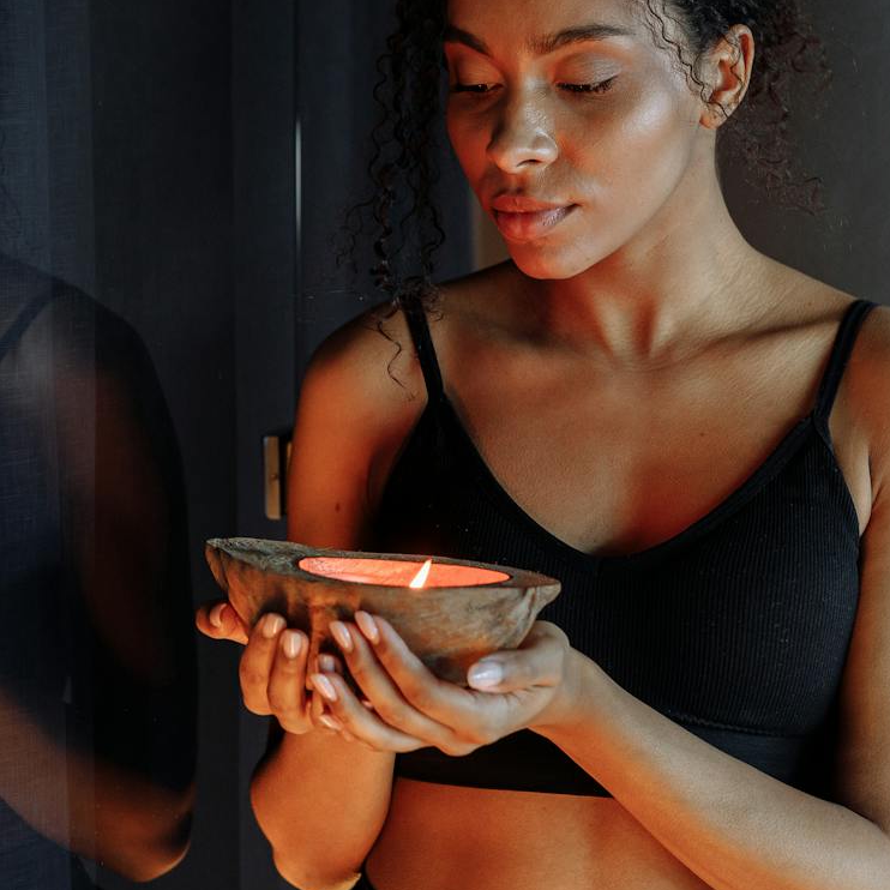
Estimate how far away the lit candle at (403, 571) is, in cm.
91.9
